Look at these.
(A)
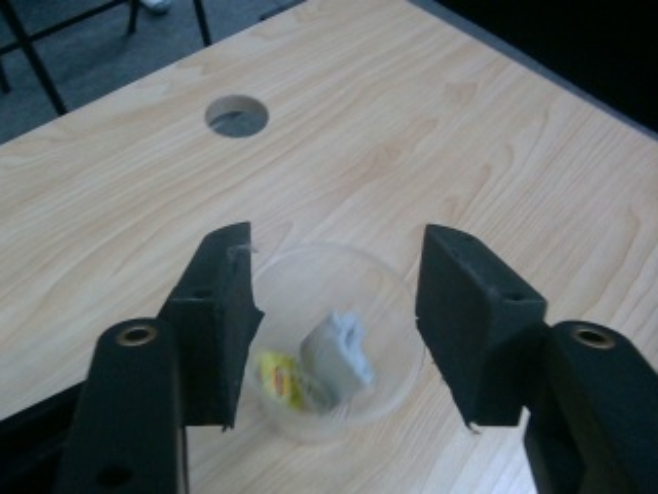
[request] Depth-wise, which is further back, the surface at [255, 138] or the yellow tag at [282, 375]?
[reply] the surface at [255, 138]
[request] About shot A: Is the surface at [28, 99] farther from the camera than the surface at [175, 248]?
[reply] yes
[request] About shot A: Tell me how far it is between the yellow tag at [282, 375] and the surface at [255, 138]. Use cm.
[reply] 19 cm
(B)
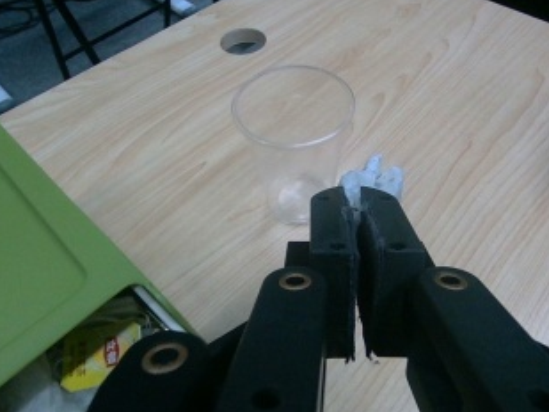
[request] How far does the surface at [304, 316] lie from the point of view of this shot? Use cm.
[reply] 6 cm
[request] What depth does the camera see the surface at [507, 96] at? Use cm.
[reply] 34 cm
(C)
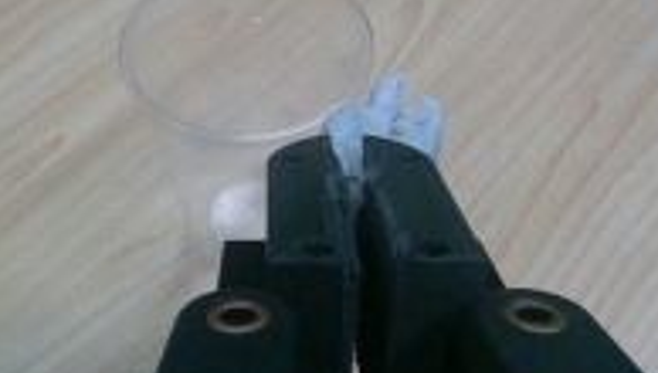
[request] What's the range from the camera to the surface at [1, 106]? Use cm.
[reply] 30 cm
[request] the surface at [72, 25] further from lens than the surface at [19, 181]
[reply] yes
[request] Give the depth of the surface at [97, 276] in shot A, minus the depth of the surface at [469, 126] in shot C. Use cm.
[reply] -5 cm
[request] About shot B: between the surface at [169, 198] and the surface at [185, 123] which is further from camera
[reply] the surface at [185, 123]
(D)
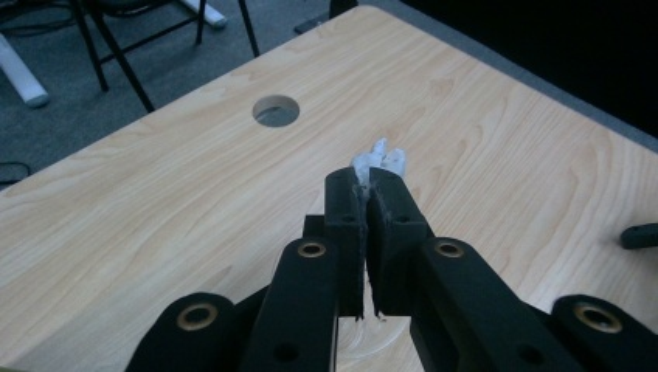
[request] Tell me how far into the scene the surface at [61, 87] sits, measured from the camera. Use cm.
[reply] 126 cm
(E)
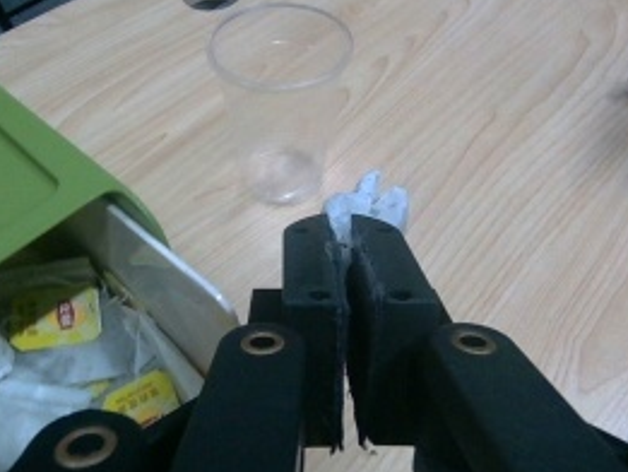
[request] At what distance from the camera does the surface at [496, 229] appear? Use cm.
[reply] 31 cm
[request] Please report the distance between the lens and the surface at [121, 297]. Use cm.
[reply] 21 cm
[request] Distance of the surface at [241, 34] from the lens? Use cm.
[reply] 27 cm
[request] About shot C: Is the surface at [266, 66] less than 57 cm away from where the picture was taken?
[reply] yes
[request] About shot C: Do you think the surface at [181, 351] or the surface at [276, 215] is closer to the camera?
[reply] the surface at [181, 351]
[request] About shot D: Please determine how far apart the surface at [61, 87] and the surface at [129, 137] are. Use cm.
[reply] 128 cm
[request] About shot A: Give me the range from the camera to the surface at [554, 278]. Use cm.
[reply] 30 cm
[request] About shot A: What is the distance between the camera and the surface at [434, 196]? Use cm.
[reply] 33 cm
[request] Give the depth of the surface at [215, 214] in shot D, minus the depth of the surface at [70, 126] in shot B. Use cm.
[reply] -8 cm
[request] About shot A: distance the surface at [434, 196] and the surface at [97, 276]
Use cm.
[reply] 23 cm
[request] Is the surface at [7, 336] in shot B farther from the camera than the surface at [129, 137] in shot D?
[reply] no
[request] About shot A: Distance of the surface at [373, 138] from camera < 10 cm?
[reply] no
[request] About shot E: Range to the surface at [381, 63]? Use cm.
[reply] 40 cm
